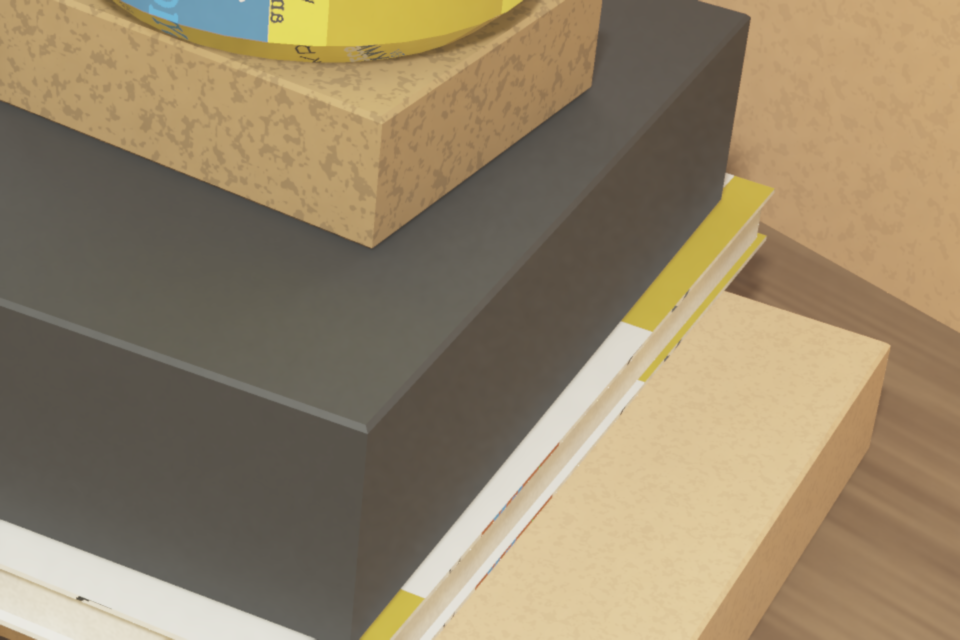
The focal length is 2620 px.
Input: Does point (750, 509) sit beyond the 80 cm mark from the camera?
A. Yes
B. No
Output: B. No
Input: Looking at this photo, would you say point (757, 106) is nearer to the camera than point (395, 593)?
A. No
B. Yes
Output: A. No
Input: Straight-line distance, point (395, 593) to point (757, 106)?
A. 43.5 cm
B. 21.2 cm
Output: B. 21.2 cm
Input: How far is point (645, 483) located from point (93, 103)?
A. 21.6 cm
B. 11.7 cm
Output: B. 11.7 cm
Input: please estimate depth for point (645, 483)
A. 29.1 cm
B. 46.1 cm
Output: B. 46.1 cm
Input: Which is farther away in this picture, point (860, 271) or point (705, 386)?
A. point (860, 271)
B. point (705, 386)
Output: A. point (860, 271)
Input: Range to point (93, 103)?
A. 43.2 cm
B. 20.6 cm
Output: A. 43.2 cm
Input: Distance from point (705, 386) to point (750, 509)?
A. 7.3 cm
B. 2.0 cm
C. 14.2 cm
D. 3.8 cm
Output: D. 3.8 cm
